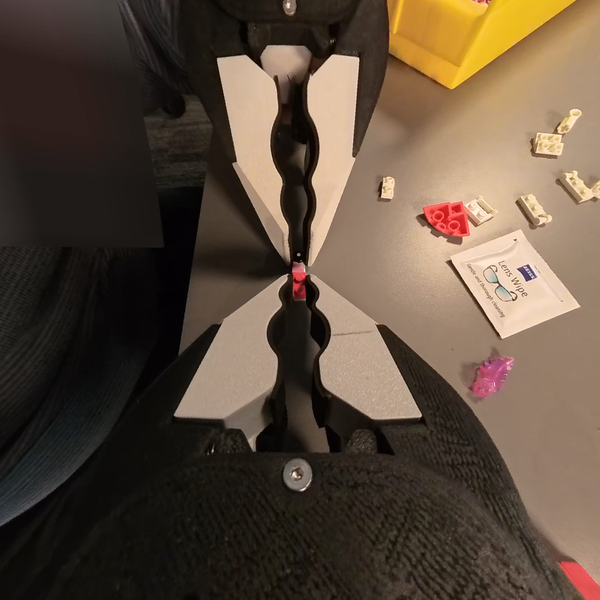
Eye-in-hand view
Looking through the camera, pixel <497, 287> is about 0.15 m away.
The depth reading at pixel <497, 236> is 0.16 m.
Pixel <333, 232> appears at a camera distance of 0.17 m.
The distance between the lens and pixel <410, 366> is 0.08 m.
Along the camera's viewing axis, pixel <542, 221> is 0.16 m out.
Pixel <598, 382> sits 0.13 m from the camera.
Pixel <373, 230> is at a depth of 0.17 m.
